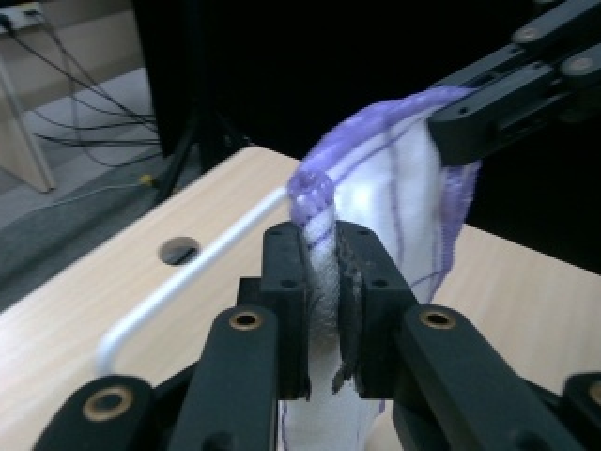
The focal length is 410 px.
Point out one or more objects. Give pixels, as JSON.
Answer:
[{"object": "white wire rack", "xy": [168, 292]}]

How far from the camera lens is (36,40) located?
1.324m

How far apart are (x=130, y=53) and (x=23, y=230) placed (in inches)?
32.10

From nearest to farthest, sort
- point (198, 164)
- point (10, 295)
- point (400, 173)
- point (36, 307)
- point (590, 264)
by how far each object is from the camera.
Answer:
point (400, 173), point (36, 307), point (590, 264), point (10, 295), point (198, 164)

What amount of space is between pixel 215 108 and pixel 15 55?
0.662 meters

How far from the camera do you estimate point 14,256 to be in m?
1.307

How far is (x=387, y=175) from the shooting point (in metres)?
0.123

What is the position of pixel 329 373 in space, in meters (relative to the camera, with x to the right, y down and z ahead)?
(0.007, 0.034, 0.094)

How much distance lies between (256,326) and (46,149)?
2.097 m

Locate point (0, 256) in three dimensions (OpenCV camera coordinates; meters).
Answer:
(-0.995, 0.103, 1.303)

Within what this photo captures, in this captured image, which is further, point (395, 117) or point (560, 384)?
point (560, 384)

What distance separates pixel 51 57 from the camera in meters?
1.388

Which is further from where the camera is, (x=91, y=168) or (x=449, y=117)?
(x=91, y=168)

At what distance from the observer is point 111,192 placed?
1580mm

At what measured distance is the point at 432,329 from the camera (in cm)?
6.6

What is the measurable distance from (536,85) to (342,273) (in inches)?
4.20

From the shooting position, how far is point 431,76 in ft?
3.356

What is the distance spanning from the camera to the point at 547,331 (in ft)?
1.373
